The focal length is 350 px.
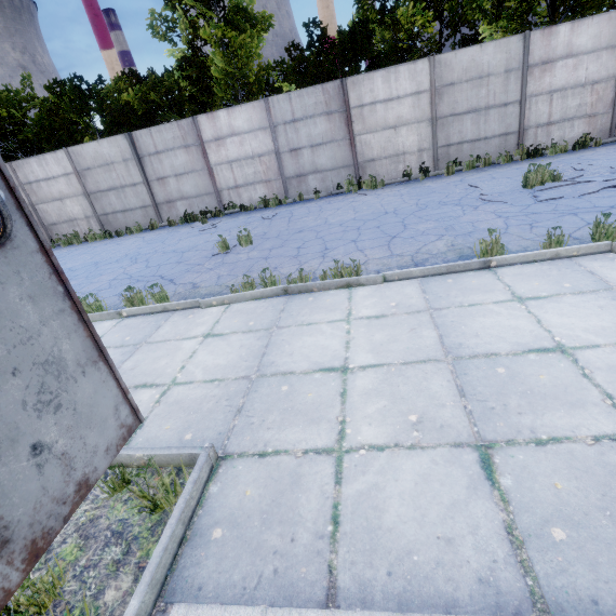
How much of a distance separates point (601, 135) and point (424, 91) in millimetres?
6325

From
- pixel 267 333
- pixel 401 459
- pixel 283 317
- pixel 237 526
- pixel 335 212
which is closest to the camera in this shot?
pixel 237 526

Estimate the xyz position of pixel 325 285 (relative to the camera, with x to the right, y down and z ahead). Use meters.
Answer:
(0.28, -0.35, 5.33)

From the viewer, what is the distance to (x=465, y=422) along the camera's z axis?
2631 millimetres

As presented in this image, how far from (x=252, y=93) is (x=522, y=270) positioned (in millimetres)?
15042

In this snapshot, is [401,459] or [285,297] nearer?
[401,459]

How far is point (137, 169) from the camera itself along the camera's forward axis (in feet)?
47.1

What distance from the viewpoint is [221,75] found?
12.9 meters

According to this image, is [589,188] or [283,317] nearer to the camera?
[283,317]

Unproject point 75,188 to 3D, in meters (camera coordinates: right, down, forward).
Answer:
(-10.07, -5.19, 15.13)

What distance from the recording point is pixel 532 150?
1150cm

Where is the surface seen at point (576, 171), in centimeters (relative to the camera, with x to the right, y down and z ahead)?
(694, -354, 867)

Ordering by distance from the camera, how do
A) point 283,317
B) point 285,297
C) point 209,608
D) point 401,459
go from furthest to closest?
point 285,297 > point 283,317 > point 401,459 > point 209,608

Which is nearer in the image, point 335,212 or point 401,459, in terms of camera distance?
point 401,459

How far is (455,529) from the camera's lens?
2.00 meters

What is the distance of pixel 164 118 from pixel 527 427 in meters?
18.0

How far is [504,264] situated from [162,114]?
15.9m

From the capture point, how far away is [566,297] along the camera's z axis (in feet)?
12.5

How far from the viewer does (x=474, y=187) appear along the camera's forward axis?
926cm

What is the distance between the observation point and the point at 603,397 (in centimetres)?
255

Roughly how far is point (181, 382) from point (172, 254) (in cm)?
674

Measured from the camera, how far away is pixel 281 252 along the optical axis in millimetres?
7753

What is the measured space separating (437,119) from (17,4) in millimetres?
114336
